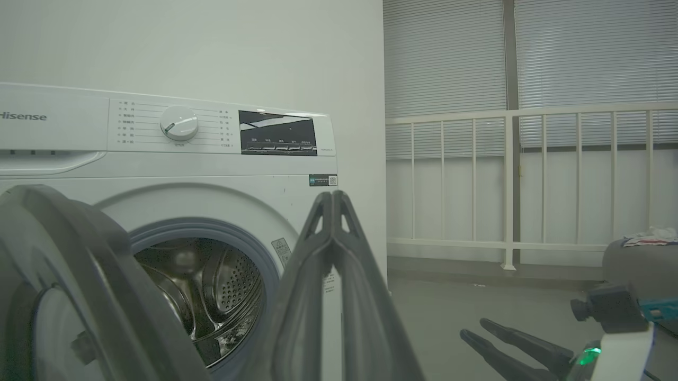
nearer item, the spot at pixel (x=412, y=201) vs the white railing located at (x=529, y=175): the white railing located at (x=529, y=175)
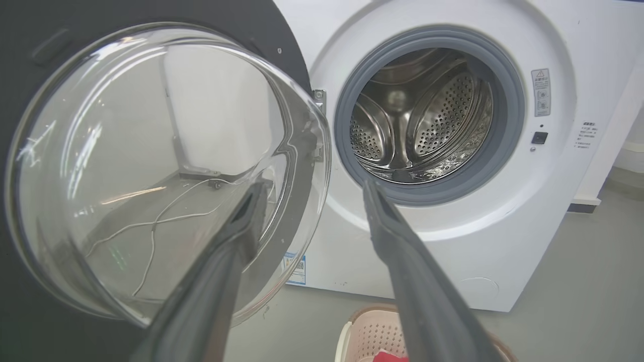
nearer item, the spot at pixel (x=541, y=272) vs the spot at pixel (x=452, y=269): the spot at pixel (x=452, y=269)
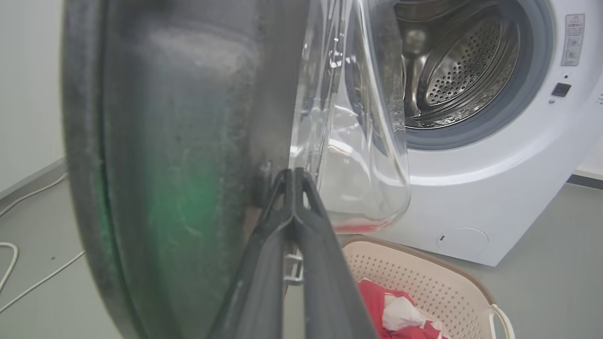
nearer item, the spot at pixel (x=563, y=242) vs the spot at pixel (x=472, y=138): the spot at pixel (x=472, y=138)
